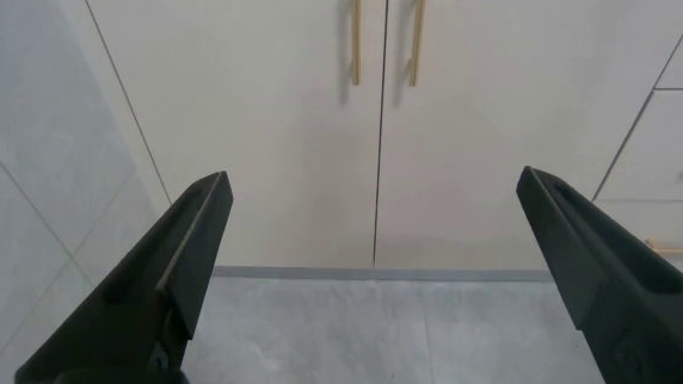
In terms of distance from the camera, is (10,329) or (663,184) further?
(663,184)

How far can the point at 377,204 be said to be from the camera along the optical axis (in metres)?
0.699

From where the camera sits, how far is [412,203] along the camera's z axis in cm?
69.5

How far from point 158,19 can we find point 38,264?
0.319 metres

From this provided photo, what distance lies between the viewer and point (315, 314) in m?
0.854

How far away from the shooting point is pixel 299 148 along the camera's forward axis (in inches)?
24.28

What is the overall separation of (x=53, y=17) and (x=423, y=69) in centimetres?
45.3

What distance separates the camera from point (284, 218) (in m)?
0.725

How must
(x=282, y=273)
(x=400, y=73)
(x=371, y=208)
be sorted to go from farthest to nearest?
(x=282, y=273) → (x=371, y=208) → (x=400, y=73)

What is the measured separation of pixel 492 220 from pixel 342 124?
1.126 ft

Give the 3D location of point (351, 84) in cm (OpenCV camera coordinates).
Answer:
(1.3, -14.9, 54.2)

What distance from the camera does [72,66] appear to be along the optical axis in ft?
1.620

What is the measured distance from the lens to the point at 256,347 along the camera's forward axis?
0.796 meters

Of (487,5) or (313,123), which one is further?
(313,123)

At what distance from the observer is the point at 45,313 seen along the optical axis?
1.471ft

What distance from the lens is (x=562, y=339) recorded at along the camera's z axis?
79.9cm

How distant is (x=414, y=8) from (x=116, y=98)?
0.426 metres

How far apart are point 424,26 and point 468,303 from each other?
0.617 m

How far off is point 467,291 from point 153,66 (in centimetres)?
76.0

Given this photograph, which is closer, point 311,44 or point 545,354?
point 311,44

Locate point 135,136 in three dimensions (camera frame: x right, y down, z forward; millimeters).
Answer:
(-316, -85, 602)

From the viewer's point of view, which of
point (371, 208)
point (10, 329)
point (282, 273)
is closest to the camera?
point (10, 329)

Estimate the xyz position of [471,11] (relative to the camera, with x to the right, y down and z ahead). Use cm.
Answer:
(15.6, -21.9, 47.3)
